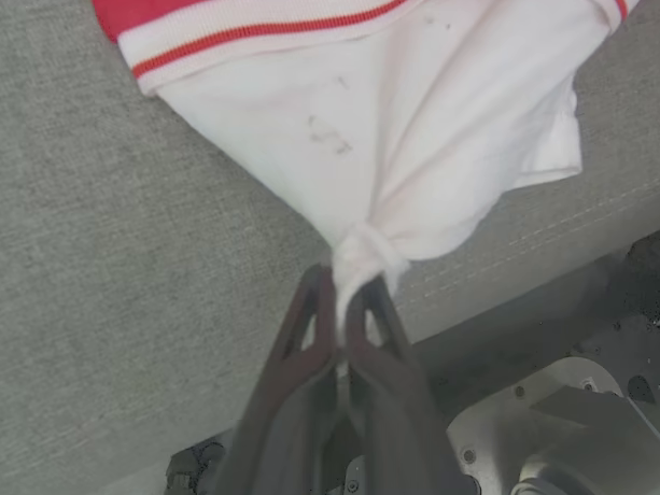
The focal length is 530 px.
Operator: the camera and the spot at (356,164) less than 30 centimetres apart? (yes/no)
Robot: Yes
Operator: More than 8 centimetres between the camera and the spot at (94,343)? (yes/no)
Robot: Yes
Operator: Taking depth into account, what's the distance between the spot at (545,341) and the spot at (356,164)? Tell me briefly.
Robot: Just about 37.6 centimetres.
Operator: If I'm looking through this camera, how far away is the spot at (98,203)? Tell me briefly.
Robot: It's 15.8 centimetres away.
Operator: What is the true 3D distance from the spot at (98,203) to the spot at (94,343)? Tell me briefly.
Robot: I get 4.3 centimetres.
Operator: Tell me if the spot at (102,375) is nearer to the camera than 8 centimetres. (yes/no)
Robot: No
